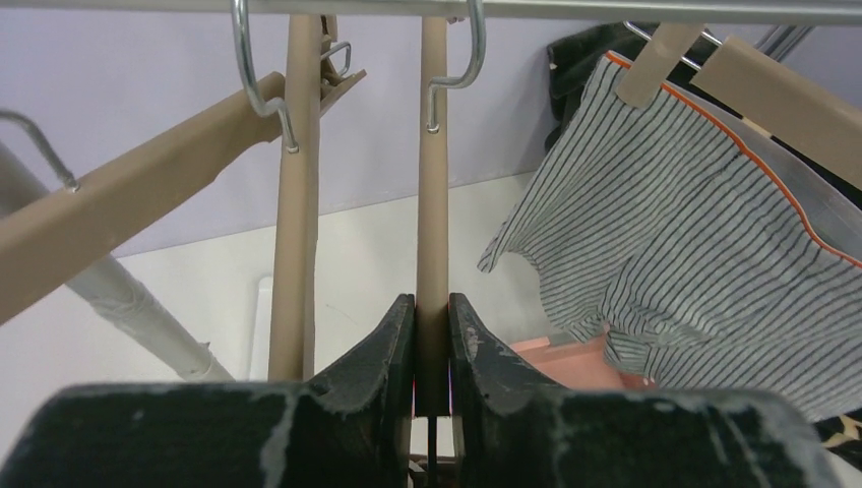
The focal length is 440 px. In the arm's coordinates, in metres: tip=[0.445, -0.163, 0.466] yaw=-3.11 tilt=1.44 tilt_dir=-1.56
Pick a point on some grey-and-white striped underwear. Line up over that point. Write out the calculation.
Grey-and-white striped underwear: at (657, 226)
Spot straight below the gripper: (432, 300)
Gap right in the image ≈ 0.192 m
Gap up in the image ≈ 0.130 m
Image right, in the arm's axes = (cos(yaw), sin(yaw)) = (cos(-3.11), sin(-3.11)) = (-1.000, -0.032)
Image up, in the arm's axes = (-sin(yaw), cos(yaw)) = (0.032, -1.000)
Move = gap right × image right + gap up × image up = 0.192 × (-1.000, -0.032) + 0.130 × (0.032, -1.000) = (-0.188, -0.136) m
New position = tip + move = (0.445, -0.163) + (-0.188, -0.136) = (0.257, -0.299) m
Distance to move = √((-0.188)² + (-0.136)²) = 0.232 m
Lined up already (within 0.02 m)? 0.232 ≥ 0.02, so no
